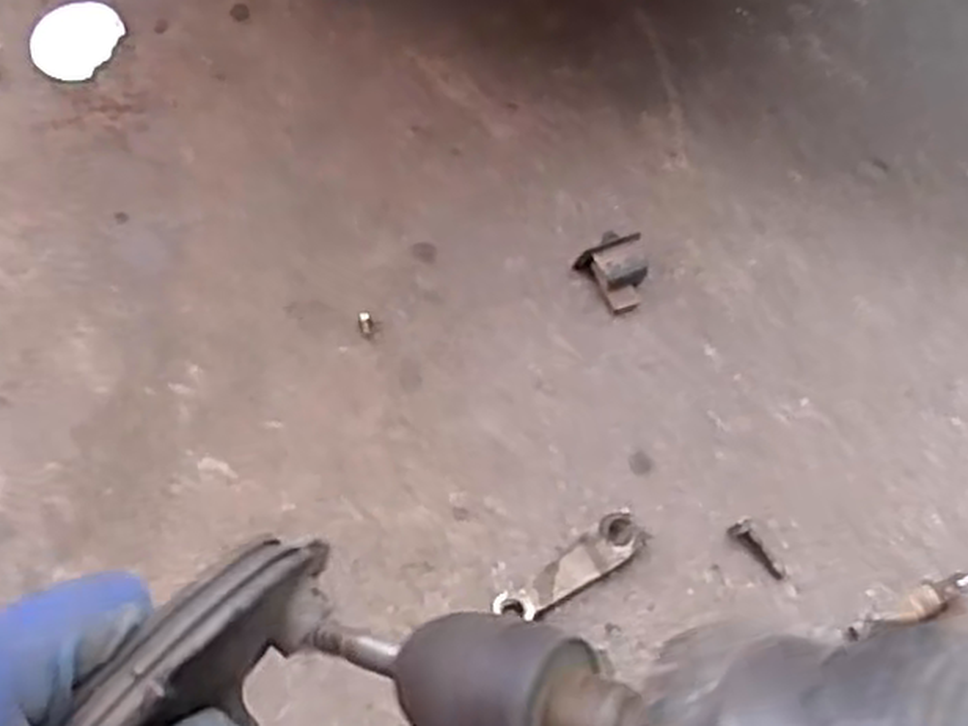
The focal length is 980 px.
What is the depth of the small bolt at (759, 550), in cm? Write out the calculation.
Endpoints: (737, 520), (779, 581)
True size ≈ 3.9 cm
Size in pixels = sqrt((779 - 737)^2 + (581 - 520)^2) = 74 px
Distance from the camera = focal length * true size / size in pixels = 980 * 3.9 / 74 = 51.6 cm
